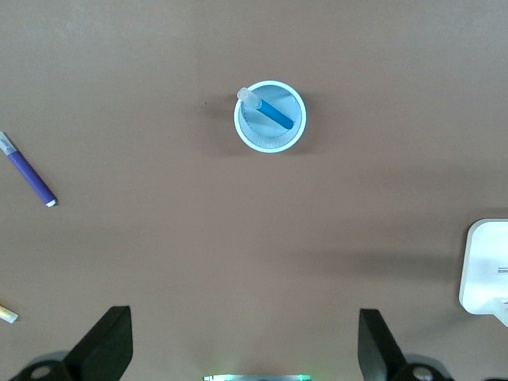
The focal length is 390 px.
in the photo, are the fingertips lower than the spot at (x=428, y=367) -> No
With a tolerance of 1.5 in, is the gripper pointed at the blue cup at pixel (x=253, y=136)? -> No
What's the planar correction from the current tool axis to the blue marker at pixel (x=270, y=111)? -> Right by 0.9 cm and up by 10.6 cm
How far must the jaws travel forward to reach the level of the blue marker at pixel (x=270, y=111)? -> Approx. 36.6 cm
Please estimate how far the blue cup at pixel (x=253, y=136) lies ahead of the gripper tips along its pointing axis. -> Approx. 39.3 cm
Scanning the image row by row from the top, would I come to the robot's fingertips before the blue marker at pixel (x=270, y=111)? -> No
